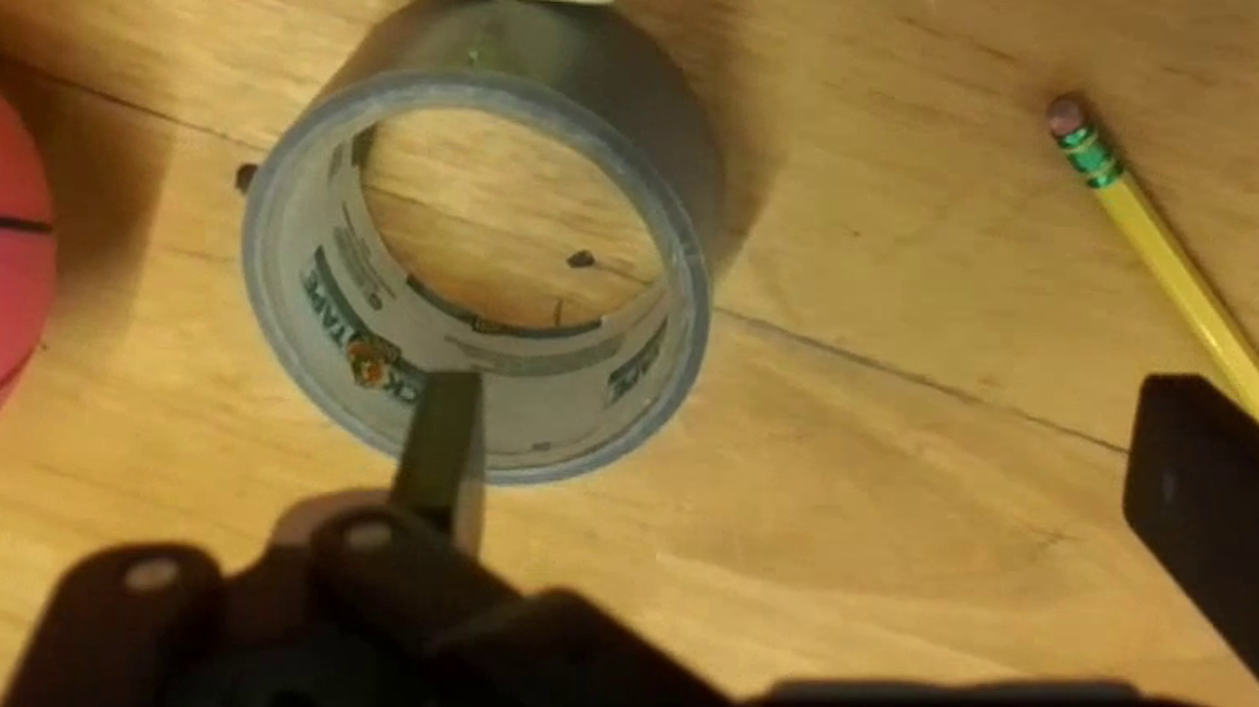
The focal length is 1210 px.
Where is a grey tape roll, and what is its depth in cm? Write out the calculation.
Location: (557, 68)
Endpoints: (248, 205), (712, 267)
Size in the image = √((712 - 248)² + (267 - 205)²) = 468 px
Real size ≈ 8.6 cm
Distance = focal length × real size / size in the image = 1210 × 8.6 / 468 = 22.2 cm
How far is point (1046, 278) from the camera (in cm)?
26.1
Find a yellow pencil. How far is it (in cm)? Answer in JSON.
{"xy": [1117, 192], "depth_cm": 24.2}
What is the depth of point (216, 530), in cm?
34.0
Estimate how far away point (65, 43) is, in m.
0.270
